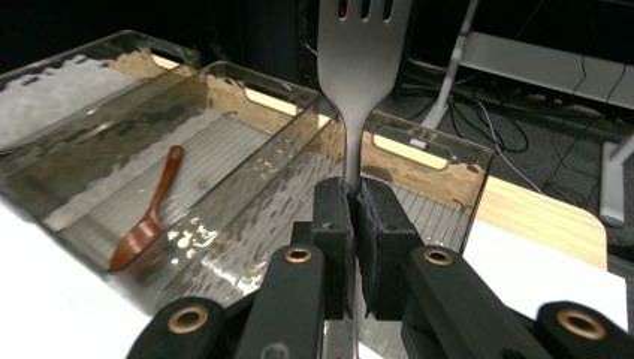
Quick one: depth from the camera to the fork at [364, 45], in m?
0.081 m

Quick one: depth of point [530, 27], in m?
1.420 m

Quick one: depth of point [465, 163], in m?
0.319 m

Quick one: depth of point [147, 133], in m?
0.368 m

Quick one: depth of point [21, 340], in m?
0.250 m

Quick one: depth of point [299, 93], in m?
0.371 m

